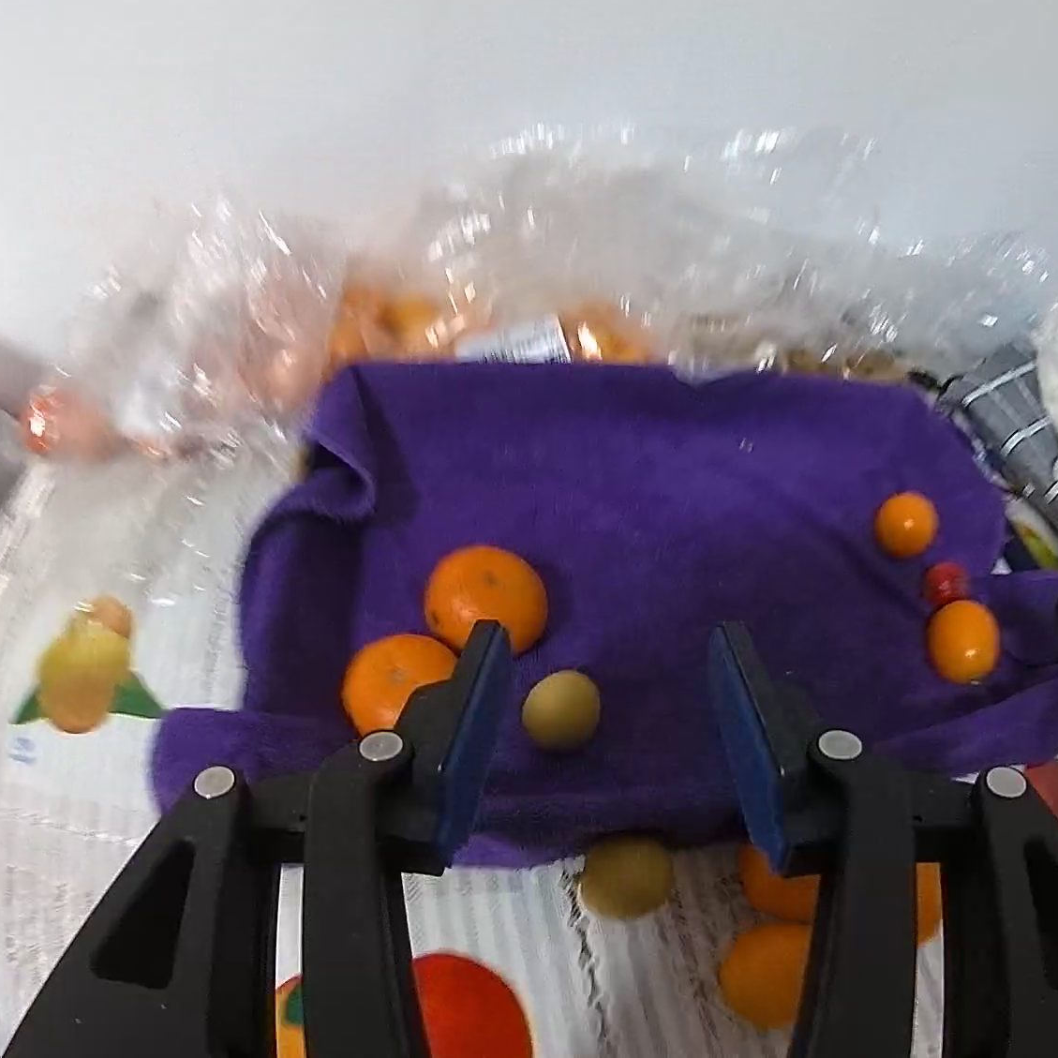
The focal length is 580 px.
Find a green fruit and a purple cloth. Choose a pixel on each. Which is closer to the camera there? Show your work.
Green fruit: at (560, 707), depth ≈ 16.9 cm
Purple cloth: at (619, 478), depth ≈ 27.0 cm
Depths: 16.9 < 27.0
Answer: green fruit
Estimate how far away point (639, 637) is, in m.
0.21
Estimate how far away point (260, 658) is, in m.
0.14
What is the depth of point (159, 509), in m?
0.21
